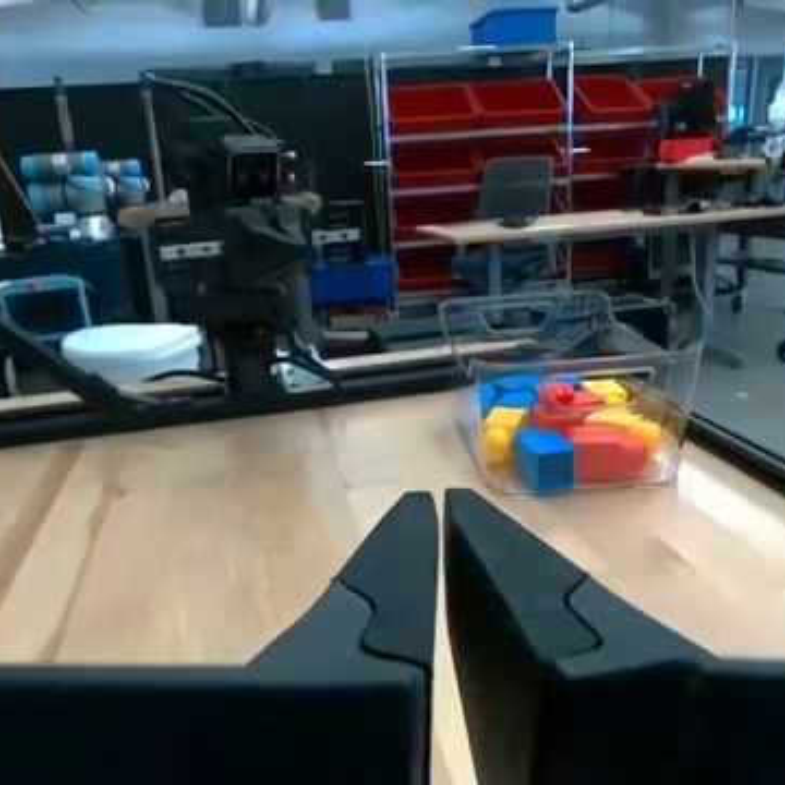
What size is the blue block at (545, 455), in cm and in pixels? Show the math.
True span ≈ 4.6 cm
Endpoints: (545, 432), (545, 491)
Apparent span = 491 - 432 = 59 px
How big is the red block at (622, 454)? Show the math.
True span ≈ 5.7 cm
Endpoints: (576, 454), (648, 454)
Apparent span = 648 - 576 = 72 px
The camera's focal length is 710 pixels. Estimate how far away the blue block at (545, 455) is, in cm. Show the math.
Distance from the camera = focal length · true span / apparent span = 710 · 4.6 / 59 = 55.4 cm
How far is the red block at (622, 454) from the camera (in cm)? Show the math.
Distance from the camera = focal length · true span / apparent span = 710 · 5.7 / 72 = 56.2 cm
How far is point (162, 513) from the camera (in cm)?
54.8
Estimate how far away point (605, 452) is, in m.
0.53
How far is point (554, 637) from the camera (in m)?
0.06
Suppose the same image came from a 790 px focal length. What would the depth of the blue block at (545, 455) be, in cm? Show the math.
Distance from the camera = focal length · true span / apparent span = 790 · 4.6 / 59 = 61.6 cm
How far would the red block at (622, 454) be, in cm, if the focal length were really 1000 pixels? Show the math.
Distance from the camera = focal length · true span / apparent span = 1000 · 5.7 / 72 = 79.2 cm
